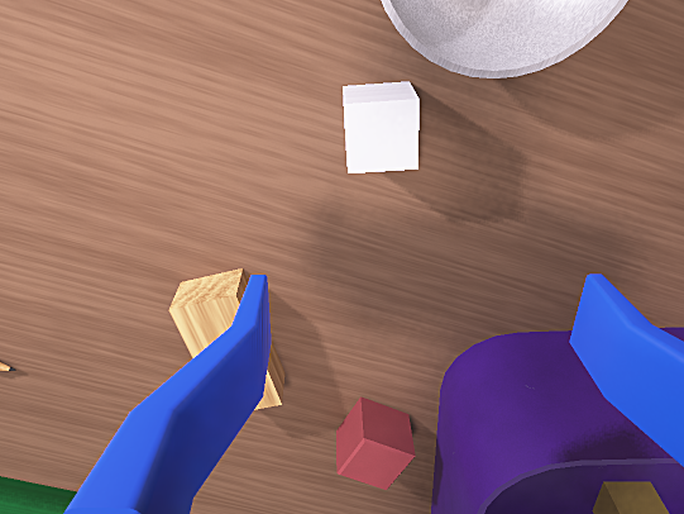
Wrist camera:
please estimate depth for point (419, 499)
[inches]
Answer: 15.4 inches
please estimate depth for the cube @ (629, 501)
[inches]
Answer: 14.4 inches
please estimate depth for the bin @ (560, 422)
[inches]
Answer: 10.2 inches
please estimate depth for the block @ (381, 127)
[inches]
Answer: 8.6 inches
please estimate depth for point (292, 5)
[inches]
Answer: 8.7 inches
